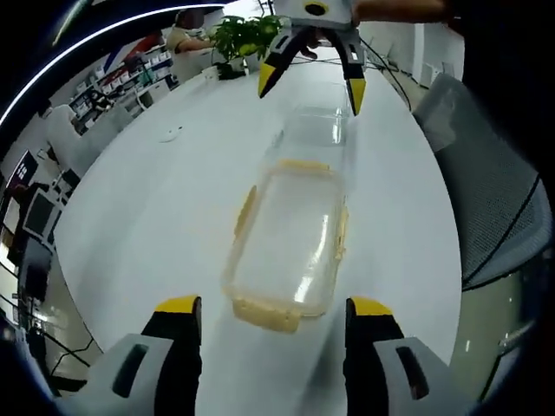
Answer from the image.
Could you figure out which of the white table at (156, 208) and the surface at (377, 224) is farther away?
The white table at (156, 208)

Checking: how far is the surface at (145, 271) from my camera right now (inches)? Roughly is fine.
8 in

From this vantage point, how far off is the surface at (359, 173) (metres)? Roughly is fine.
0.23 m

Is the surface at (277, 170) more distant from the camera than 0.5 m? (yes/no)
No

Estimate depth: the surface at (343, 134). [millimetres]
281 mm

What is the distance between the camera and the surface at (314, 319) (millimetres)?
145 mm

